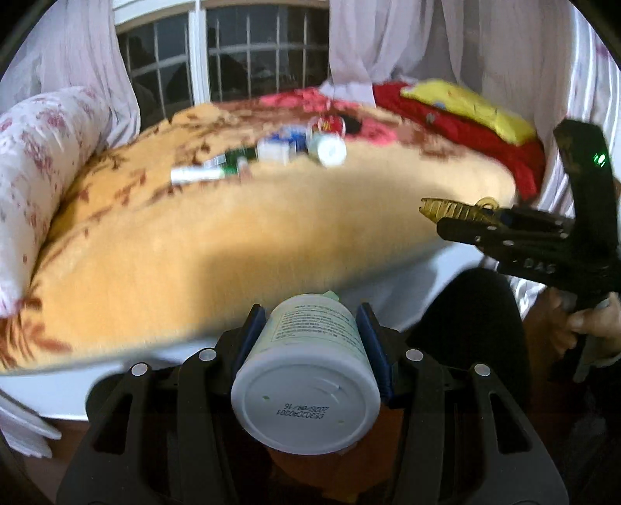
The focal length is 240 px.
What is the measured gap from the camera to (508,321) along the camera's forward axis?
195 mm

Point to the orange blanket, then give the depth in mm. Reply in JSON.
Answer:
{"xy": [233, 240], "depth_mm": 199}

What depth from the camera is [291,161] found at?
0.371 m

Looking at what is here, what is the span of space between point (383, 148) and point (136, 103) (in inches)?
28.17

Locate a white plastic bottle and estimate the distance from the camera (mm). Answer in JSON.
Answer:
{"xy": [307, 384], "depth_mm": 66}

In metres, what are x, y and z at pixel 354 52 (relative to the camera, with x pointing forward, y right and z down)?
(0.542, 0.130, -0.623)

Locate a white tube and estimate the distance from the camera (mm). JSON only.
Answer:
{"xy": [194, 174], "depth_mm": 311}

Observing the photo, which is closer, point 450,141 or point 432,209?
point 432,209

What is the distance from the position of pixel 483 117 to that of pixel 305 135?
18.28 inches

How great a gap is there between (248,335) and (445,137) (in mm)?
684

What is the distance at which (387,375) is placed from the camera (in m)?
0.070

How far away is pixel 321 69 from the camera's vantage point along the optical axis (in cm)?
76.1

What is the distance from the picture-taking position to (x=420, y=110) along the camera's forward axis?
56.8 centimetres

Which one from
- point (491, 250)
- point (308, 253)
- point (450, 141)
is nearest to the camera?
point (491, 250)

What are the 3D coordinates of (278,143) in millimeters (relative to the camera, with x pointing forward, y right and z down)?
(351, -53, -173)

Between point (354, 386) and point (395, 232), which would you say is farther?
point (395, 232)

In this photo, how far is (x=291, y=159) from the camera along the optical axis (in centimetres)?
37.2

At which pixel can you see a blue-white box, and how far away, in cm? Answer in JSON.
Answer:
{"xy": [281, 146], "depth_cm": 34.5}

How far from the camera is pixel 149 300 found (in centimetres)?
16.3

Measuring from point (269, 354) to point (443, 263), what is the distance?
403 millimetres

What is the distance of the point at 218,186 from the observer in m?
0.280
